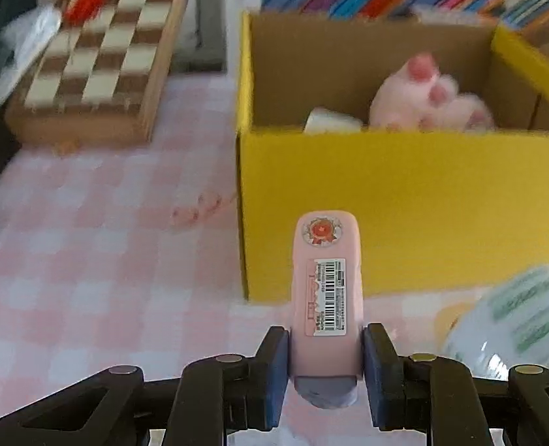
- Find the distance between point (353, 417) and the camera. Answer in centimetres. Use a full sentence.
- From where the picture was taken, point (353, 417) is about 23.7 cm away.
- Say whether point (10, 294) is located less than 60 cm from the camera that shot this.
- Yes
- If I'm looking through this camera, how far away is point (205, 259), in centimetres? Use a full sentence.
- The camera sees point (205, 259) at a depth of 32.7 cm.
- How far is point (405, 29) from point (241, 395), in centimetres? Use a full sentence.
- In the real scene, point (405, 29) and point (241, 395) are separated by 38.5 cm, point to point.
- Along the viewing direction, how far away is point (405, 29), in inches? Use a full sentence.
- The distance between the lens and point (405, 29) is 15.6 in.
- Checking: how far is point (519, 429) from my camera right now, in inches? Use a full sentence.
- Measured from the camera, point (519, 429) is 3.1 in away.
